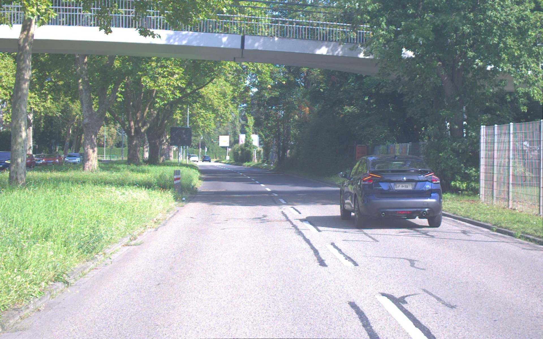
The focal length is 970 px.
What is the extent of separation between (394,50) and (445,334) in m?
20.2

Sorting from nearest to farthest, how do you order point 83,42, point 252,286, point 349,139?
point 252,286, point 83,42, point 349,139

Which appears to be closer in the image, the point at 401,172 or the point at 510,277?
the point at 510,277

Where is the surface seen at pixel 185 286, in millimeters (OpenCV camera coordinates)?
(-1001, 1418, 11480)

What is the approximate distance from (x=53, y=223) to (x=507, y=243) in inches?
307

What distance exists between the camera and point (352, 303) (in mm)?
10099

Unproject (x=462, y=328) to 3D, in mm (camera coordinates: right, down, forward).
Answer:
(1722, 1445, 8645)

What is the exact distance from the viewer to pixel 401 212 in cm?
1899

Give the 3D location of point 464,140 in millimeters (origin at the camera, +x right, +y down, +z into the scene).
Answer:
(5951, -783, 29565)

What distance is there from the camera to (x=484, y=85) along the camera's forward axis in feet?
94.7

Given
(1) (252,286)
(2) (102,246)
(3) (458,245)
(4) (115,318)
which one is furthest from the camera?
(3) (458,245)

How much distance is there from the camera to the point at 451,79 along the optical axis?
29.4 meters

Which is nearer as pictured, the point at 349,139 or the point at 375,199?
the point at 375,199

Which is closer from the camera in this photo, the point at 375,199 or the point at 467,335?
the point at 467,335

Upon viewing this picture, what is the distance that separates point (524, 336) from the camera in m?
8.39

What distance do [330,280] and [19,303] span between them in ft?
14.1

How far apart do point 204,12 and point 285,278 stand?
1660 centimetres

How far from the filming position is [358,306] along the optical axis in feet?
32.6

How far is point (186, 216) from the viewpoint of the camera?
24655 millimetres

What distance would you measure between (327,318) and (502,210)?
14830mm

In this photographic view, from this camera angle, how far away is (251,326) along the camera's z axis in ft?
28.9

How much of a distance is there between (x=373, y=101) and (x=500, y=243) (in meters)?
34.4

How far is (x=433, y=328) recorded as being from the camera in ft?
28.0
